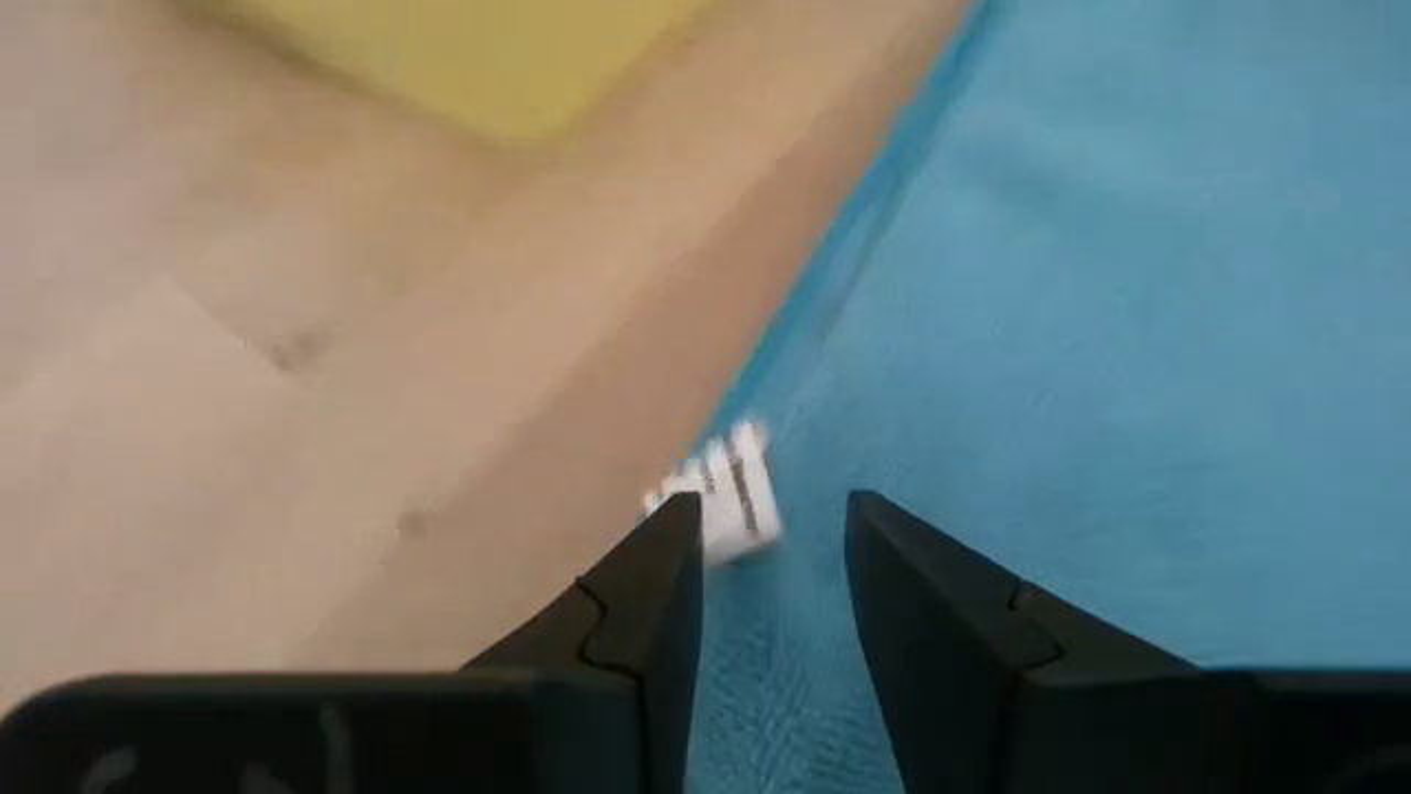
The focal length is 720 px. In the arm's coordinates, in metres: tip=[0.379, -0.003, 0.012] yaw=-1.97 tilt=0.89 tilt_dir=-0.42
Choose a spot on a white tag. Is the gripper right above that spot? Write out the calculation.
White tag: at (733, 490)
Going straight down, the gripper lands at: (766, 569)
Error right in the image ≈ -0.006 m
Error up in the image ≈ 0.015 m
Image right, in the arm's axes = (cos(yaw), sin(yaw)) = (cos(-1.97), sin(-1.97)) = (-0.389, -0.921)
Image up, in the arm's axes = (-sin(yaw), cos(yaw)) = (0.921, -0.389)
Move = error right * image right + error up * image up = -0.006 * (-0.389, -0.921) + 0.015 * (0.921, -0.389) = (0.016, 0.000) m
New position = tip + move = (0.379, -0.003) + (0.016, 0.000) = (0.395, -0.003) m
Length of the move = sqrt(0.016^2 + 0.000^2) = 0.016 m
Lined up (within 0.02 m)? 0.016 < 0.02, so yes
